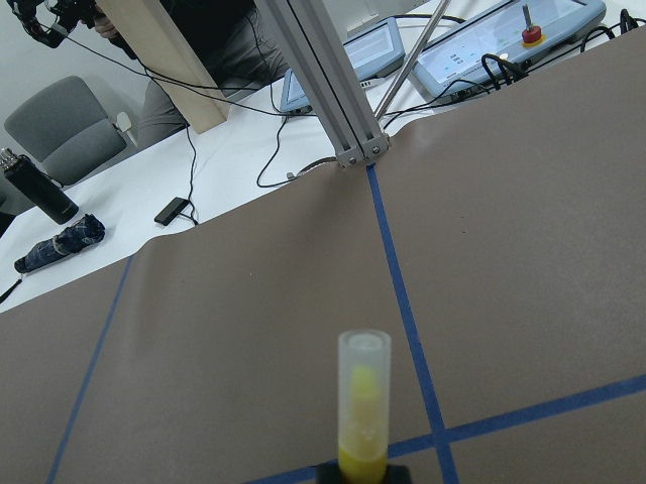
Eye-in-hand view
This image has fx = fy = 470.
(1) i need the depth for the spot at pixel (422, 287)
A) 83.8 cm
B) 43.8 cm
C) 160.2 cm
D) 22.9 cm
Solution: B) 43.8 cm
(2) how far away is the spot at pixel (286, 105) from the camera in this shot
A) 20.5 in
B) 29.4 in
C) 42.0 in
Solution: C) 42.0 in
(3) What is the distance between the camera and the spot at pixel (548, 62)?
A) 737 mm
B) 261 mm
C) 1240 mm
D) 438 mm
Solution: A) 737 mm
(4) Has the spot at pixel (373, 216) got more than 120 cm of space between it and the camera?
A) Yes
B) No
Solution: B) No
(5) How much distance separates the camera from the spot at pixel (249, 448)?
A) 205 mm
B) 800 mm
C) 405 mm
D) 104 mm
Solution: C) 405 mm
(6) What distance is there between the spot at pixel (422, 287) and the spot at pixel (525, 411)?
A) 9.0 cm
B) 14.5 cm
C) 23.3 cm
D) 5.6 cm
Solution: B) 14.5 cm
